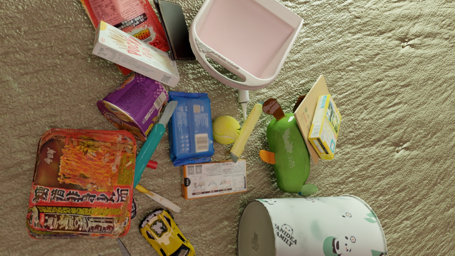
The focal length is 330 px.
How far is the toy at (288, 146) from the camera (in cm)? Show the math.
Opposite edges: (268, 98), (304, 196)
Actual span across the line of sight ≈ 25.1 cm
Apparent span = √((304 - 268)² + (196 - 98)²) = 104 px
Depth = focal length × actual span / apparent span = 330 × 25.1 / 104 = 79.6 cm
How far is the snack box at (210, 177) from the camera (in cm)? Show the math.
Opposite edges: (181, 182), (246, 175)
Actual span across the line of sight ≈ 14.7 cm
Apparent span = √((246 - 181)² + (182 - 175)²) = 65 px
Depth = focal length × actual span / apparent span = 330 × 14.7 / 65 = 74.6 cm
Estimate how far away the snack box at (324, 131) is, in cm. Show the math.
Opposite edges: (331, 96), (318, 156)
Actual span across the line of sight ≈ 15.0 cm
Apparent span = √((331 - 318)² + (156 - 96)²) = 61 px
Depth = focal length × actual span / apparent span = 330 × 15.0 / 61 = 81.1 cm
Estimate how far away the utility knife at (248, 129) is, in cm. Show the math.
Opposite edges: (260, 103), (231, 159)
Actual span across the line of sight ≈ 14.5 cm
Apparent span = √((260 - 231)² + (159 - 103)²) = 63 px
Depth = focal length × actual span / apparent span = 330 × 14.5 / 63 = 76.0 cm
